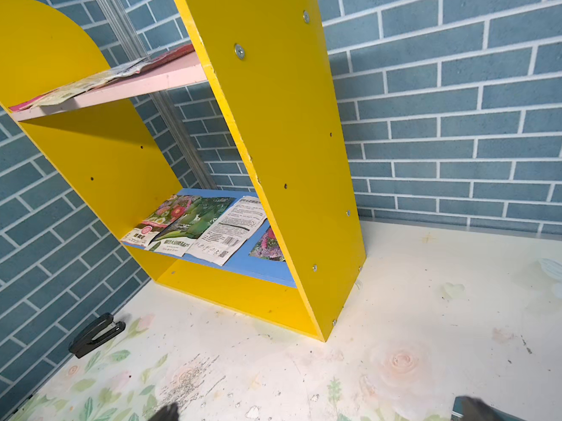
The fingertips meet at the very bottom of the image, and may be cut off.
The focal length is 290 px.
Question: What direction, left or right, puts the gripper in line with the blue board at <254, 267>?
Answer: left

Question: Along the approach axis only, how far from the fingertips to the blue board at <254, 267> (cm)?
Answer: 33.7

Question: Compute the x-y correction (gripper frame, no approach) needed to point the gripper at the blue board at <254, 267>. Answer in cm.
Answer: 9.8 left and 14.2 down

